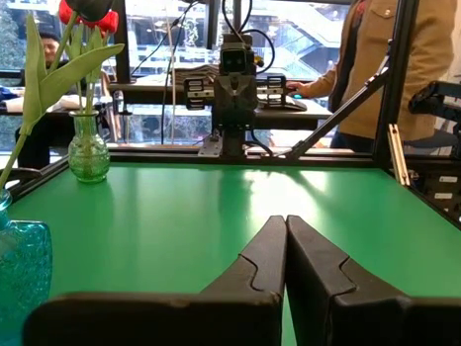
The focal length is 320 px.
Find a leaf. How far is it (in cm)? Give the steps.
Location: (58, 82)
Edges: (39, 98), (105, 46)
Size in pixels = √((105 - 39)² + (98 - 46)²) = 84 px
True size ≈ 6.9 cm
Depth = focal length × true size / size in pixels = 320 × 6.9 / 84 = 26.3 cm
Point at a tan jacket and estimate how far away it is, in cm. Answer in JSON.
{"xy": [432, 45], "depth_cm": 85.9}
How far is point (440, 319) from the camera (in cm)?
3.5
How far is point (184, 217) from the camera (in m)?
0.506
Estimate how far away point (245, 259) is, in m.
0.071
